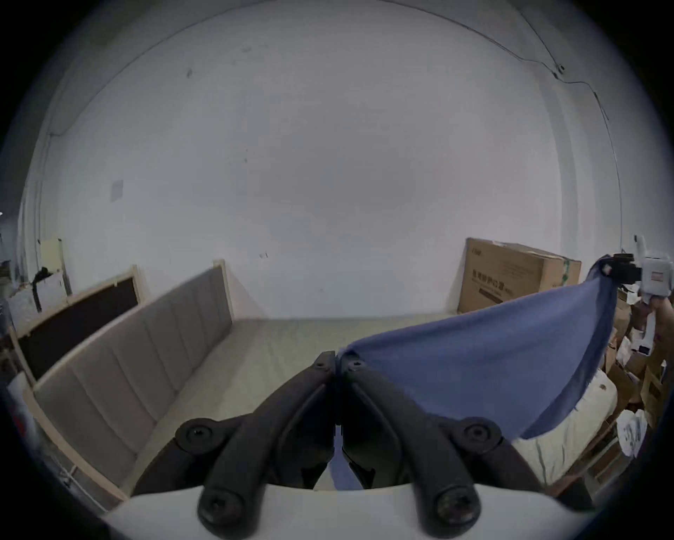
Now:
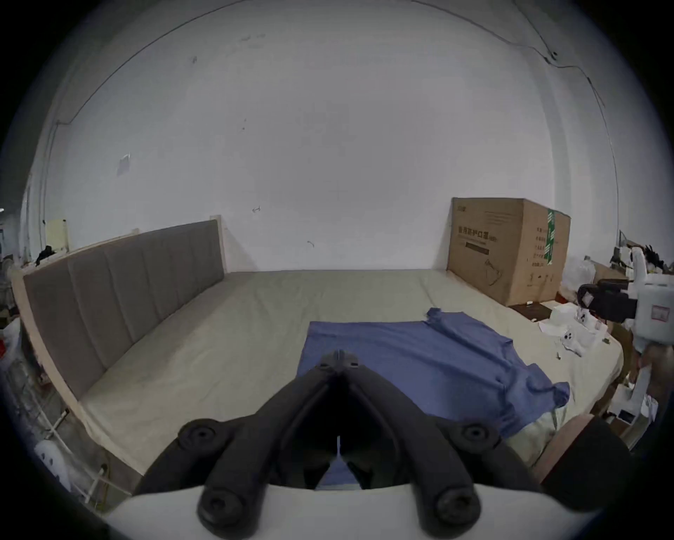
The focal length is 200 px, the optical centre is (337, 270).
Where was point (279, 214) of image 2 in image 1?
[289, 261]
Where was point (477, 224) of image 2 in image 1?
[492, 272]
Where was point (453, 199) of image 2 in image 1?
[467, 240]
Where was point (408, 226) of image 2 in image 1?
[422, 271]
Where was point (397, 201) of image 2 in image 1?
[412, 245]
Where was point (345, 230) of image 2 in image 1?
[358, 277]
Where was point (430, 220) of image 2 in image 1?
[444, 263]
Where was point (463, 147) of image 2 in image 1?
[479, 182]
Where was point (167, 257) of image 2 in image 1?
[174, 325]
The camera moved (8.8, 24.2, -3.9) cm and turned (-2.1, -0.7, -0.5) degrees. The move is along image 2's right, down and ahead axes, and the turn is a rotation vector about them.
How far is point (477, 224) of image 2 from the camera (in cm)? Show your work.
In image 1: (492, 272)
Lens distortion: too large to triangulate
Estimated depth ≈ 91.1 cm
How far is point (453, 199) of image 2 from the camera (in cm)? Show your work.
In image 1: (467, 240)
Lens distortion: too large to triangulate
Estimated depth ≈ 113.5 cm
